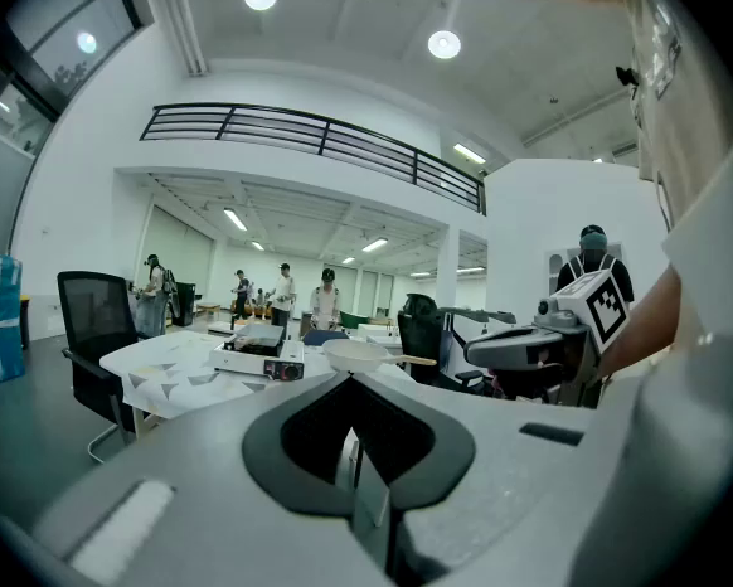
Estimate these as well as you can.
Prompt: For this image, determine the depth of the pan at (x=359, y=353). Tell me briefly.
Response: Estimated at 0.98 m.

Prompt: For this image, determine the depth of pixel (x=294, y=153). Tell me briefly.
Response: Estimated at 1.92 m.

Prompt: For this image, determine the depth of pixel (x=396, y=122). Tell me briefly.
Response: Estimated at 2.66 m.

Prompt: For this image, determine the depth of pixel (x=266, y=369). Tell me briefly.
Response: Estimated at 0.58 m.

Prompt: For this image, determine the depth of pixel (x=471, y=171). Tell me briefly.
Response: Estimated at 3.83 m.

Prompt: For this image, determine the depth of pixel (x=447, y=171). Tell me briefly.
Response: Estimated at 2.99 m.

Prompt: Judging from the image, how far is the pan at (x=359, y=353) from pixel (x=282, y=180)? Tell me briefly.
Response: About 2.18 m, straight-line.

